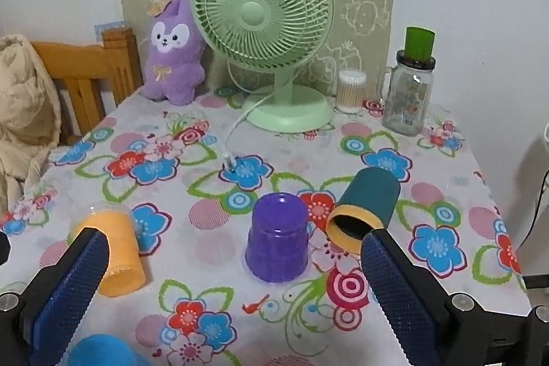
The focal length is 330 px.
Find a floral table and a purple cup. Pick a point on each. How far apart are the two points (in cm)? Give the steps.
Floral table: at (345, 316), depth ≈ 27.8 cm
Purple cup: at (276, 236), depth ≈ 28.6 cm
Gap across the image ≈ 11.1 cm
Depth gap = 28.6 - 27.8 = 0.8 cm
Total distance = √(gap across the image² + depth gap²) = √(11.1² + 0.8²) = 11.1 cm
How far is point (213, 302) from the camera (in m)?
0.305
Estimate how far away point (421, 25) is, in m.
0.564
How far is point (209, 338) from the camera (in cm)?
27.0
